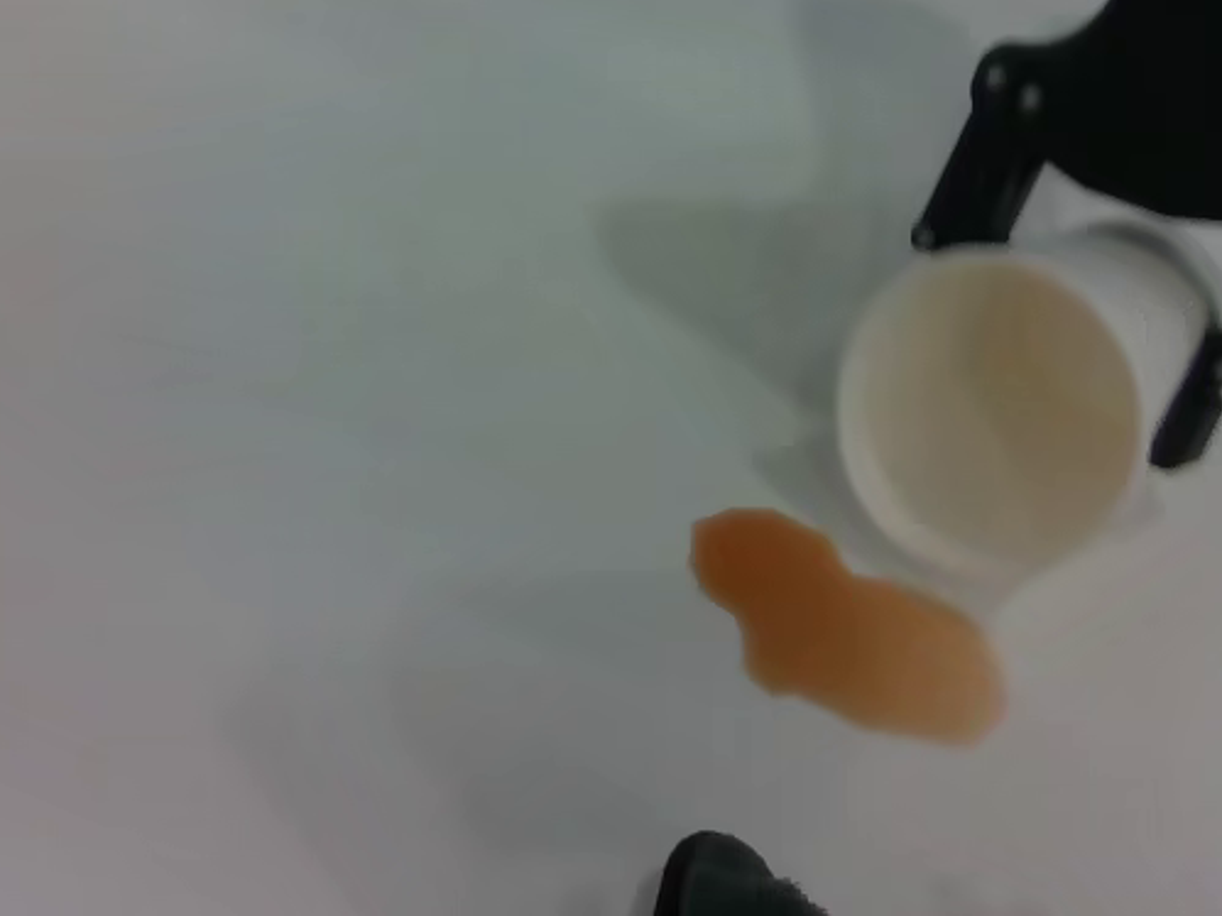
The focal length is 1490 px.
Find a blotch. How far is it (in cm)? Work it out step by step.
Location: (853, 630)
Endpoints: (690, 552), (992, 725)
Size in pixels = sqrt((992 - 690)^2 + (725 - 552)^2) = 348 px
Physical size: about 7.4 cm
Depth = focal length * physical size / size in pixels = 1490 * 7.4 / 348 = 31.7 cm
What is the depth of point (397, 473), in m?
0.35
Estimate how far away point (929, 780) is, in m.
0.31
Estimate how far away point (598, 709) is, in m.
0.31
